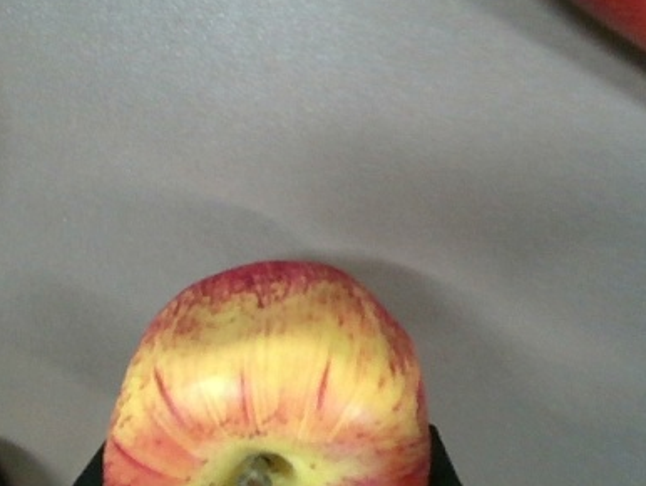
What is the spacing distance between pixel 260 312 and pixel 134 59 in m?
0.10

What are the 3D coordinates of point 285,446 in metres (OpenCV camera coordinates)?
(-0.007, 0.037, 0.120)

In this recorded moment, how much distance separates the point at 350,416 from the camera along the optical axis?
11.9cm

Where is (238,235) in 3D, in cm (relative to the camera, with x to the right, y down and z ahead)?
(-2.5, -0.2, 19.2)

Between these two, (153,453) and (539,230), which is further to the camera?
(539,230)

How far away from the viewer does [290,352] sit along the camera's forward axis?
0.12 m

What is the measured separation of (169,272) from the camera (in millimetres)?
198

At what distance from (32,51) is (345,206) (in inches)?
4.06

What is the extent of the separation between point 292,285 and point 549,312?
8.3 cm

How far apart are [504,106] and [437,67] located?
0.02m

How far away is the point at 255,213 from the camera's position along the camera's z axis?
190 mm

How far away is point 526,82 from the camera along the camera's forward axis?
17.1 cm

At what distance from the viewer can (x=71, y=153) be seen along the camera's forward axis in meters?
0.19

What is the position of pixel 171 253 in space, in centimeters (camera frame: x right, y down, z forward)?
(-4.6, 0.3, 19.6)

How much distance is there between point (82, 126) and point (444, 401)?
135mm

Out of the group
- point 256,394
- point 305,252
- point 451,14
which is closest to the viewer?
point 256,394

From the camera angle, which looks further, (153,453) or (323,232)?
(323,232)

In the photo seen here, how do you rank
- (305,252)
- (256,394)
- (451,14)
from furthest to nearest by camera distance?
(305,252) → (451,14) → (256,394)

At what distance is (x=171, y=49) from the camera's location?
7.18 inches

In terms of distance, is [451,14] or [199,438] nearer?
[199,438]

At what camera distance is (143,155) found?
191mm

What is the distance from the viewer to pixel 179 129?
7.37 inches

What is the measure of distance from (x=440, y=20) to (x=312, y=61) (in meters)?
0.04
